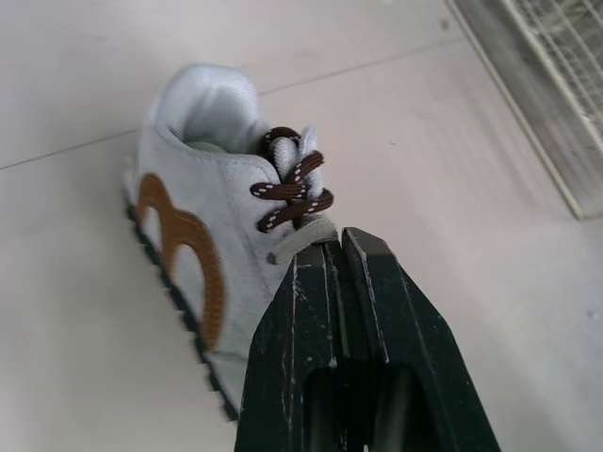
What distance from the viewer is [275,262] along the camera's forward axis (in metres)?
0.11

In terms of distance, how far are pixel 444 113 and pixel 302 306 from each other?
22.8 centimetres

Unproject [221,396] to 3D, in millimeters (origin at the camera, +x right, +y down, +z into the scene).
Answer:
(-35, 71, 150)

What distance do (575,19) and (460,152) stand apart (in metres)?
0.12

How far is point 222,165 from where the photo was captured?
0.368 ft

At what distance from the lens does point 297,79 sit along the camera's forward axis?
22.3 centimetres

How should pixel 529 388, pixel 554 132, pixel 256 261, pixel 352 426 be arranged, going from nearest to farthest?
pixel 352 426 → pixel 256 261 → pixel 529 388 → pixel 554 132

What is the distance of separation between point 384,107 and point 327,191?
0.14 meters

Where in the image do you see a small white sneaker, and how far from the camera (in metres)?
(193, 193), 0.123 metres

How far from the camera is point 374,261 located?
0.244ft

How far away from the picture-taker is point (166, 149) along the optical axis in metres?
0.12

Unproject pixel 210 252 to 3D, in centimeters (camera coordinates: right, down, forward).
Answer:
(-3.2, 1.0, 12.4)

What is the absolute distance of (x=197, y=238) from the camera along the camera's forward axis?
12.7cm

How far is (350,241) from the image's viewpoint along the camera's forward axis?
0.293 feet

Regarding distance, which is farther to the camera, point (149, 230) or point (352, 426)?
point (149, 230)

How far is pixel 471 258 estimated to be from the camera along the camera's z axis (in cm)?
21.7

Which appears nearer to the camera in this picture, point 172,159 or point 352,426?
point 352,426

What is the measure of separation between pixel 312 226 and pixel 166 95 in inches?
3.00
